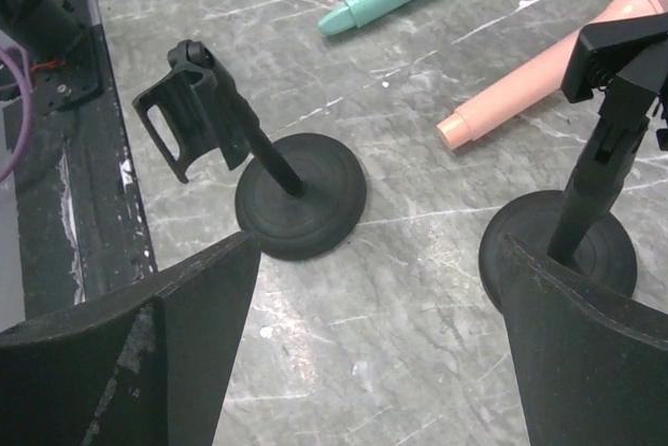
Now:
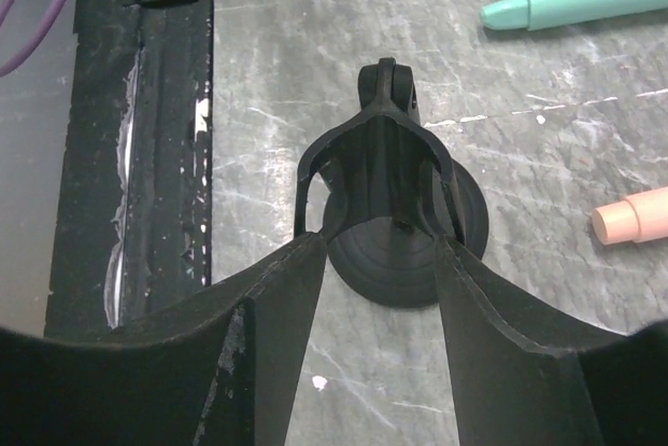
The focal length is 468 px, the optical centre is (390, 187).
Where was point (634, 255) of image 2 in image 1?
[480, 152]
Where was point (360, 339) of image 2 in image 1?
[291, 288]
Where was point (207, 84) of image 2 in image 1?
[125, 149]
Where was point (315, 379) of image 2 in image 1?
[262, 331]
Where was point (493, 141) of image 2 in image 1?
[354, 111]
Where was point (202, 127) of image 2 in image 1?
[129, 181]
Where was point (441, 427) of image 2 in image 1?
[370, 328]
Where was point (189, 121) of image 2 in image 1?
[117, 180]
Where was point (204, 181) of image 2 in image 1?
[139, 219]
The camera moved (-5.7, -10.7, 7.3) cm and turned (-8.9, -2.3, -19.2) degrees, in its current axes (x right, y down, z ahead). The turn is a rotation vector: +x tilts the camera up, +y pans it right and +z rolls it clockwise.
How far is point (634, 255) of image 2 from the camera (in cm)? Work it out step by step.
Match in image 1: (480, 152)
Lens distortion: small
Without the rotation = (480, 152) rotated by (8.9, 2.3, 19.2) degrees = (520, 114)
Parallax in y = 114 - 255 = -141 px
Pixels from centre = 114 - 187 = -73 px
Depth = (focal length * move down - pixels from centre * move ahead) / parallax = (468 * (-10.7) - (-73) * 7.3) / (-141) = (-5007.6 - (-532.9)) / (-141) = -4474.7 / (-141) = 31.7 cm
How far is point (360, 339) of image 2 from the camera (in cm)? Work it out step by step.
Match in image 1: (291, 288)
Lens distortion: small
Without the rotation = (291, 288) rotated by (8.9, 2.3, 19.2) degrees = (296, 181)
Parallax in y = 181 - 339 = -158 px
Pixels from centre = 181 - 187 = -6 px
Depth = (focal length * move down - pixels from centre * move ahead) / parallax = (468 * (-10.7) - (-6) * 7.3) / (-158) = (-5007.6 - (-43.8)) / (-158) = -4963.8 / (-158) = 31.4 cm
